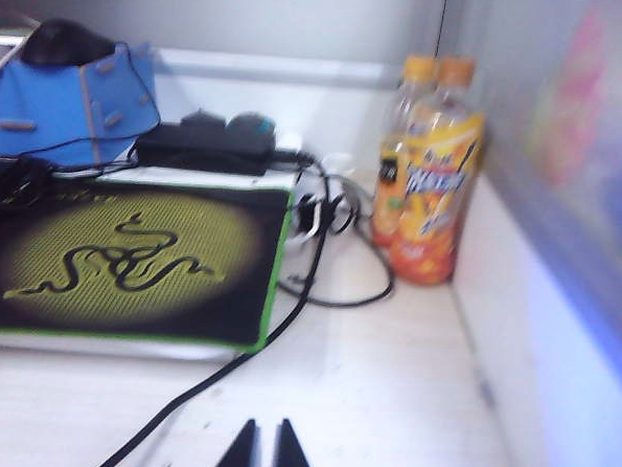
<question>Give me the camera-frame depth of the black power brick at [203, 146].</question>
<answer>Roughly 55.4 centimetres</answer>
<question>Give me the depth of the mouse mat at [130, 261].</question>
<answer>Roughly 39.7 centimetres</answer>
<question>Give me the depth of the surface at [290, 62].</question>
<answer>Roughly 68.3 centimetres</answer>
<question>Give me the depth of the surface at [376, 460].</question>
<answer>Roughly 32.1 centimetres</answer>
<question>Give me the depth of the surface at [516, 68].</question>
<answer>Roughly 39.4 centimetres</answer>
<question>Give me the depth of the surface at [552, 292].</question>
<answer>Roughly 29.4 centimetres</answer>
